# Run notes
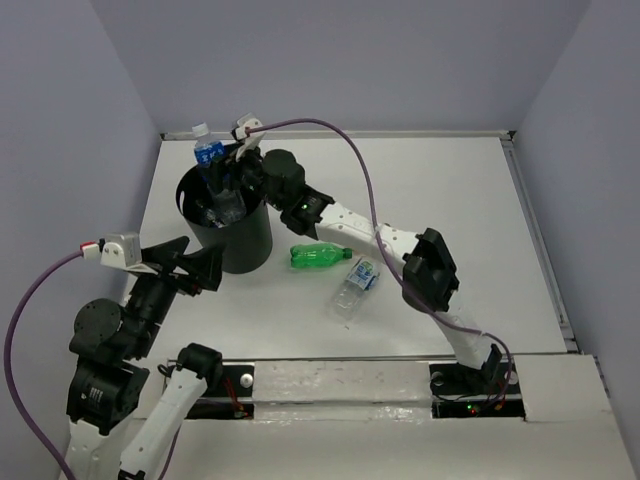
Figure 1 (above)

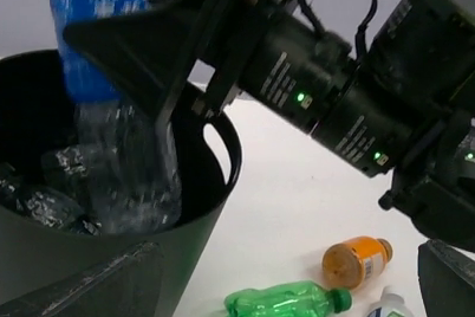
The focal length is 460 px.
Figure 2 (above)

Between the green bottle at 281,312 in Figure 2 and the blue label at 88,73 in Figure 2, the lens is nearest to the blue label.
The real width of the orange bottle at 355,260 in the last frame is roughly 9.3 centimeters.
